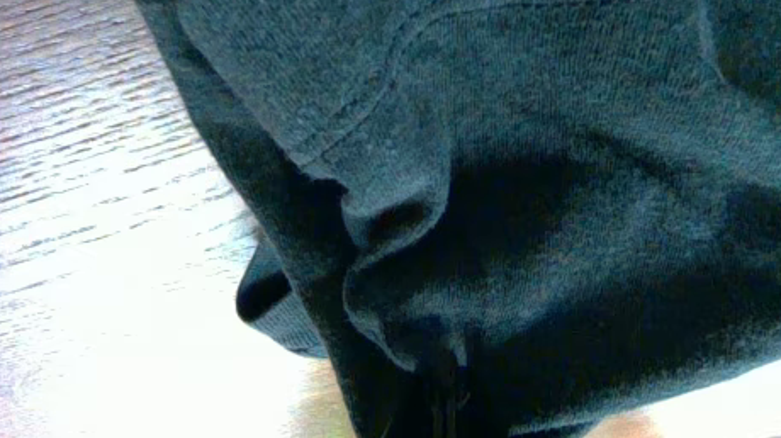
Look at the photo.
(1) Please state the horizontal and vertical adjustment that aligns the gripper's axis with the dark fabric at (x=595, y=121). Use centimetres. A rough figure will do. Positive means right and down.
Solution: 3, -3
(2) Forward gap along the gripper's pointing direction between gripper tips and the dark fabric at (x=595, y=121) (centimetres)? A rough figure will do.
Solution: 5
